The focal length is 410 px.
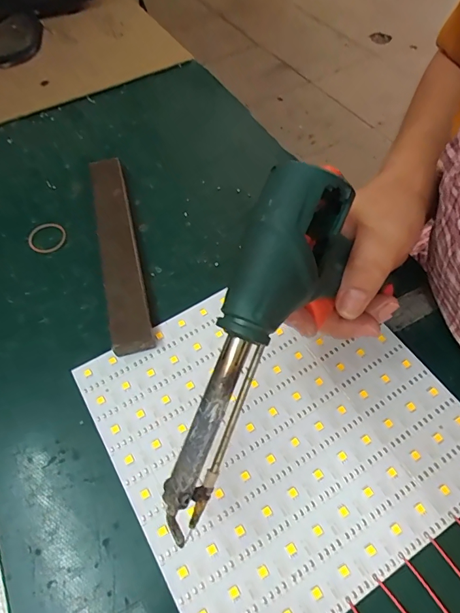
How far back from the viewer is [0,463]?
0.872 feet

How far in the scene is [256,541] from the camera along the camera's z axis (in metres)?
0.240

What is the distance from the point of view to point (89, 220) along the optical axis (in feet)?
1.216

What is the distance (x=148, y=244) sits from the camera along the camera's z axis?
36.3 centimetres

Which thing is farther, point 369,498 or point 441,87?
point 441,87

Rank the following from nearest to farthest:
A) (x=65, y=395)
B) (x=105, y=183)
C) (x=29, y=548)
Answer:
(x=29, y=548), (x=65, y=395), (x=105, y=183)

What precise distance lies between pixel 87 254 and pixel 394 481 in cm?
29.0

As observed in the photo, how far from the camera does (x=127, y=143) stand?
42.7 centimetres

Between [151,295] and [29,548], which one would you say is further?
[151,295]

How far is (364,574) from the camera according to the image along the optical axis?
230mm

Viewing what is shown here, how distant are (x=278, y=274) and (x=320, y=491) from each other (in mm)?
150

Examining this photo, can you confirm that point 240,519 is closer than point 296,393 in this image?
Yes

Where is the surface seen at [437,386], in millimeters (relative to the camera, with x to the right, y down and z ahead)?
(142, 55, 280)

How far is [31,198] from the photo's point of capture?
0.395m

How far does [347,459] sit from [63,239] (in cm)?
29.3

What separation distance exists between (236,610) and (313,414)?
120 millimetres

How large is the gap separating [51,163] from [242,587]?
0.402m

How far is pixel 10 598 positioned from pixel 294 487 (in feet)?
0.562

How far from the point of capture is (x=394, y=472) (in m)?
0.256

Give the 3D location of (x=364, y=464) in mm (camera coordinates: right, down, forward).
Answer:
(86, 100, 259)

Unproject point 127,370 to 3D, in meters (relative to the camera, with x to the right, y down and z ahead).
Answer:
(-0.074, 0.047, 0.298)

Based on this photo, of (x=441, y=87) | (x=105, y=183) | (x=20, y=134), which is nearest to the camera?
(x=441, y=87)

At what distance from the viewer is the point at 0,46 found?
0.493 metres
